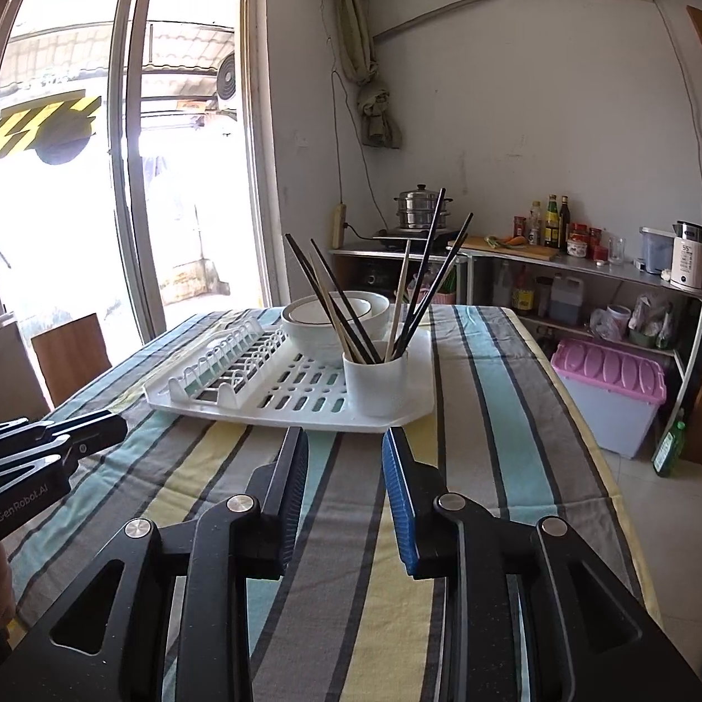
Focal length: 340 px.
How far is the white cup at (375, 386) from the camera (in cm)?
35.7
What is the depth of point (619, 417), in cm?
98.6
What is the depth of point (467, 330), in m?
0.58
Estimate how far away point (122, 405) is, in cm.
42.5
